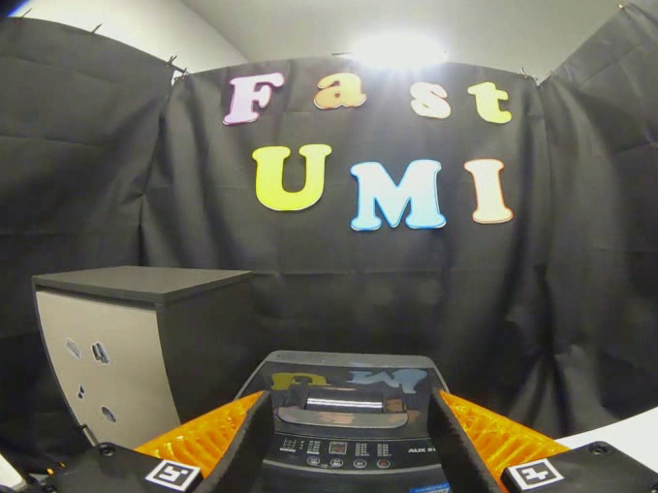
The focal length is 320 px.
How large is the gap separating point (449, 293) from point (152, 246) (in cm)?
119.3

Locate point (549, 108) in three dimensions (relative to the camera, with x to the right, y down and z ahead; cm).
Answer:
(96.9, -75.6, 105.1)

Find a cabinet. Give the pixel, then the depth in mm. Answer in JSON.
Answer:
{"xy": [136, 352], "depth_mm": 383}

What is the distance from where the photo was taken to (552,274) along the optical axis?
37.55 inches

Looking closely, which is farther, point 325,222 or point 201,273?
point 325,222

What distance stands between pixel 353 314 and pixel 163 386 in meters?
0.854

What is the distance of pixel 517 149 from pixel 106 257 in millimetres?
1711

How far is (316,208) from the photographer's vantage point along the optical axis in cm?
122.7

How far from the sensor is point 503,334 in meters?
1.071

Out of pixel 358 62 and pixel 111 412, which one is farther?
pixel 358 62

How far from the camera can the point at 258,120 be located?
51.48 inches

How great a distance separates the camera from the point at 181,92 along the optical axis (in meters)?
1.281

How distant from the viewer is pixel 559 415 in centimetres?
74.8

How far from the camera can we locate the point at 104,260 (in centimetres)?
98.4

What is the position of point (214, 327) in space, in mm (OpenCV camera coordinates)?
(-200, 156, 507)

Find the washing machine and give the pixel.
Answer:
(349, 492)

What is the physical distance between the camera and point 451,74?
1.233 metres

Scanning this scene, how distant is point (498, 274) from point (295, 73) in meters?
1.384

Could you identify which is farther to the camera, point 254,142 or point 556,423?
point 254,142

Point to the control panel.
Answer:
[337,453]
